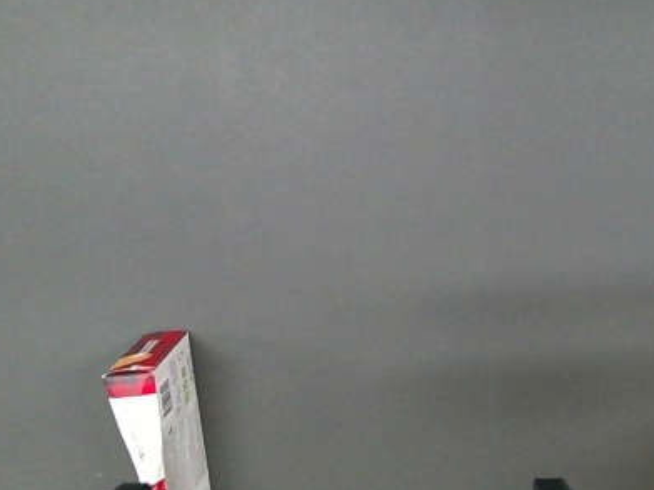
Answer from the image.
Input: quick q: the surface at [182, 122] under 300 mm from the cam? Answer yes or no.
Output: No
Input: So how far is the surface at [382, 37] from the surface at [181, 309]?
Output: Around 297 mm
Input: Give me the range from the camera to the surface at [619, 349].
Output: Around 565 mm
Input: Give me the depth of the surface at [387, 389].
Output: Around 593 mm
